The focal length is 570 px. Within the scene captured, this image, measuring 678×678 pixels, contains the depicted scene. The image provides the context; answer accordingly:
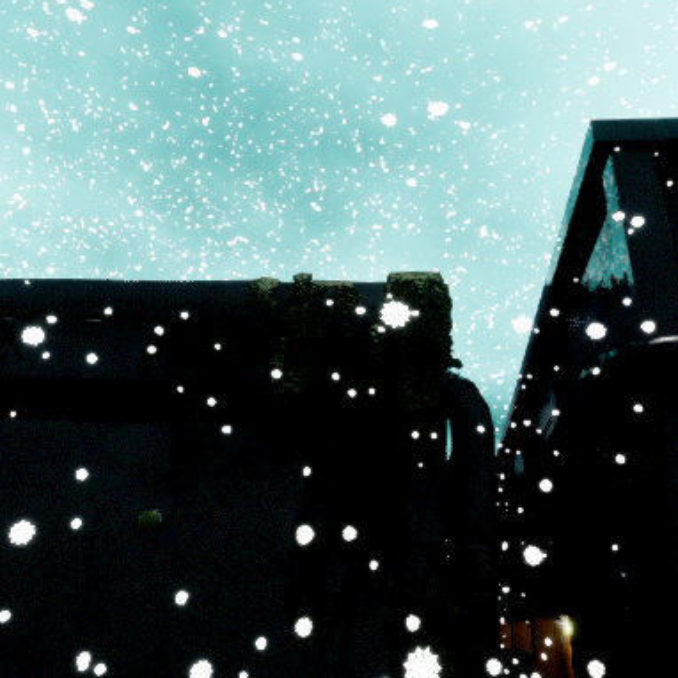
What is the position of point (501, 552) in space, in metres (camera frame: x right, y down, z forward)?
(9.92, 12.73, 34.57)

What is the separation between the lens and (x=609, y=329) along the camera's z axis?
52.5 feet

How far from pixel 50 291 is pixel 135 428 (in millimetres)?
4424

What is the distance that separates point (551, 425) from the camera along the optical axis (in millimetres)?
25618

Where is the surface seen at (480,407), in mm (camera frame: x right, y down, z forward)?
(3191, 1485, 12583)

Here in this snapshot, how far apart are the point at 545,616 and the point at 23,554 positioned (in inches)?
901

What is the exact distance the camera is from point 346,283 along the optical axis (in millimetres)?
12984

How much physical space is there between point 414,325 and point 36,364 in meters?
8.71

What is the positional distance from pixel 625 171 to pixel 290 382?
956cm

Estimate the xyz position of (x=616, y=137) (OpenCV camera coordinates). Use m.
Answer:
(6.94, -5.02, 13.25)

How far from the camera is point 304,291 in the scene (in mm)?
12955

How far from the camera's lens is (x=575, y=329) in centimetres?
1986

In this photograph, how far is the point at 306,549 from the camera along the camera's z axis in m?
10.7

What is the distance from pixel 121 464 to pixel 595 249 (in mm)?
14392

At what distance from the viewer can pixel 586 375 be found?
38.6 ft

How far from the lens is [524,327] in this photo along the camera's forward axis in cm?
420

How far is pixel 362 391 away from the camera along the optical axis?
11.9 metres
